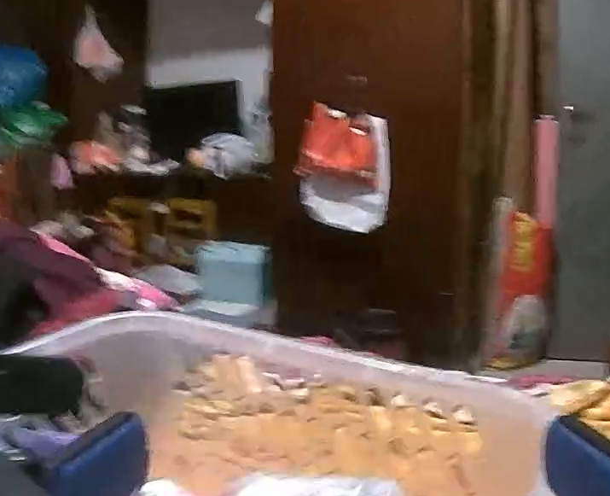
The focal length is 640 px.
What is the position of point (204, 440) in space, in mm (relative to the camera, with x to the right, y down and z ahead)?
(-62, 115, 368)

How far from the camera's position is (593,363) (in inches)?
91.17

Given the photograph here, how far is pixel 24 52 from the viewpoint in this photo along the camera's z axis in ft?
9.529

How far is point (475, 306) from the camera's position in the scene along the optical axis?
239.0 cm

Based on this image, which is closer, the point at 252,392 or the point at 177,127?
the point at 252,392

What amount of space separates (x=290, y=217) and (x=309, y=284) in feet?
0.912

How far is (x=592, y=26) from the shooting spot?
2.150 meters

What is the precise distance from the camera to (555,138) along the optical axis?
2.323m

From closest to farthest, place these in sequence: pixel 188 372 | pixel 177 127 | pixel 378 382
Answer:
pixel 378 382 → pixel 188 372 → pixel 177 127

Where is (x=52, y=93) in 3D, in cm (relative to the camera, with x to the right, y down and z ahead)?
(-131.7, -80.2, 306.1)

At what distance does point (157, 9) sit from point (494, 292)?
230.8cm

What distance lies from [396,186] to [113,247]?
120.8cm

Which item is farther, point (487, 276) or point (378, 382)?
point (487, 276)

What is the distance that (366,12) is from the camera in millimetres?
2253

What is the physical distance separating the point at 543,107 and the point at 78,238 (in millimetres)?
2031

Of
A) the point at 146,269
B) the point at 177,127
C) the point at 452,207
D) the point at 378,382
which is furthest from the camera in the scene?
the point at 177,127

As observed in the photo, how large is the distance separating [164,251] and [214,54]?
105.6 cm

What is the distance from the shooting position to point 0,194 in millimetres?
2756

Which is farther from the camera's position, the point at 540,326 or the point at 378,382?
the point at 540,326

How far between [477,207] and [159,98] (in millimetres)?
1665

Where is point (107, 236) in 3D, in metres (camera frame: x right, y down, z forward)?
(-0.851, -0.055, 2.660)

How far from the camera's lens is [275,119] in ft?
8.235

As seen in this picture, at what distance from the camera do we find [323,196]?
7.894 ft
